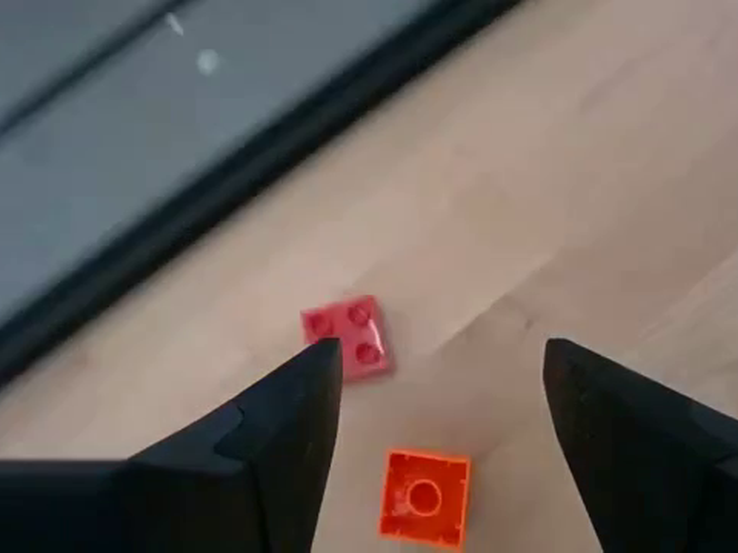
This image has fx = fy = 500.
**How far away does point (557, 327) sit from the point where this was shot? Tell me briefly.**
Around 21.0 centimetres.

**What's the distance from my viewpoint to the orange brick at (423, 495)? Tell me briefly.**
Maybe 18.5 centimetres.

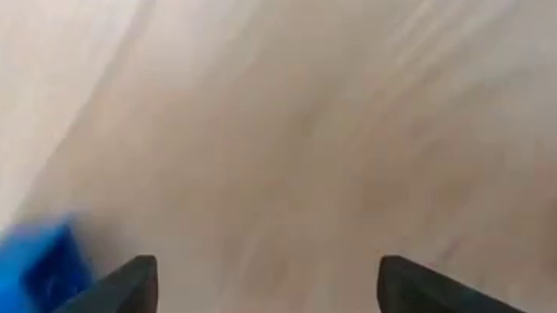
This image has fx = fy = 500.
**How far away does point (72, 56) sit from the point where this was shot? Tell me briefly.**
Around 11.6 centimetres.

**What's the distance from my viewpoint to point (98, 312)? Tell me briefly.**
Maybe 7.2 centimetres.

